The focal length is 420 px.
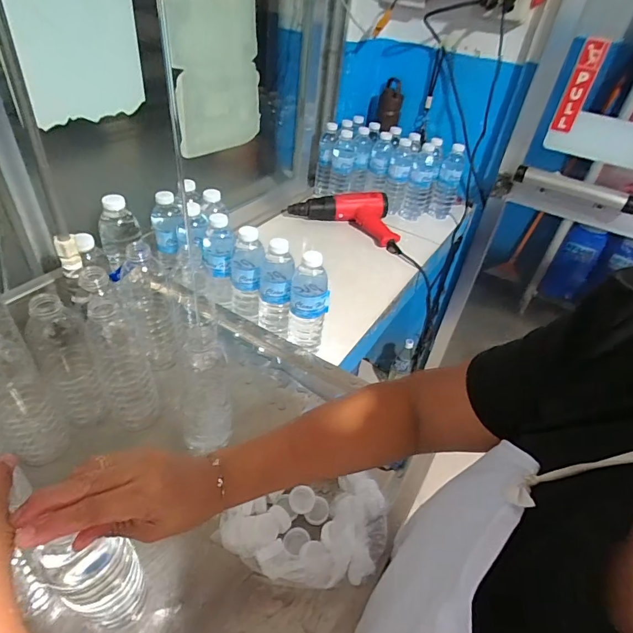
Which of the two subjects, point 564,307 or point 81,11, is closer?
point 81,11

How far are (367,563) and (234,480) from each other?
19.5 centimetres

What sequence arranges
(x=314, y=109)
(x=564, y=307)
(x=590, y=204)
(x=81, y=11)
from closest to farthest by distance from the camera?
(x=81, y=11), (x=590, y=204), (x=314, y=109), (x=564, y=307)

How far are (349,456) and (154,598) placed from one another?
0.859ft

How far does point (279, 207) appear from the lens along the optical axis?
1127 millimetres

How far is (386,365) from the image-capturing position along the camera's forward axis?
5.945ft

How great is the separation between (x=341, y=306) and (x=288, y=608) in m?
0.648

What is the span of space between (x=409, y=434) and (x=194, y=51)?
0.757m

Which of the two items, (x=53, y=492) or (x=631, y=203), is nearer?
(x=53, y=492)

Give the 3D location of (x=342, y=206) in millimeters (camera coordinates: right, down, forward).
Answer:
(70, -292, 1110)

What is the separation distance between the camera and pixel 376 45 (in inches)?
44.57

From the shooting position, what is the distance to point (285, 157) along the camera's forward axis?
130.8 cm

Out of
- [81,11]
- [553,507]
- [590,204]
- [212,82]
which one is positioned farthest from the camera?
[590,204]

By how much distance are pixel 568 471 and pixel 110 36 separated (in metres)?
0.777

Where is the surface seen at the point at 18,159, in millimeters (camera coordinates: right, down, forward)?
(-401, -211, 561)

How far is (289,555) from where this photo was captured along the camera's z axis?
0.459 meters

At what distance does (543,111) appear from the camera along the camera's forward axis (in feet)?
3.685

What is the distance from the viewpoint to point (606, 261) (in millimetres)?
1933

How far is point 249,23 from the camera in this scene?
2.719 ft

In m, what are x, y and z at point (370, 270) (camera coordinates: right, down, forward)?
(0.134, -0.114, 1.029)

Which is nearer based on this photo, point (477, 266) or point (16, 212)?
point (16, 212)

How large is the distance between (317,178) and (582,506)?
1.132 meters

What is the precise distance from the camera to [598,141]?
1.076 metres
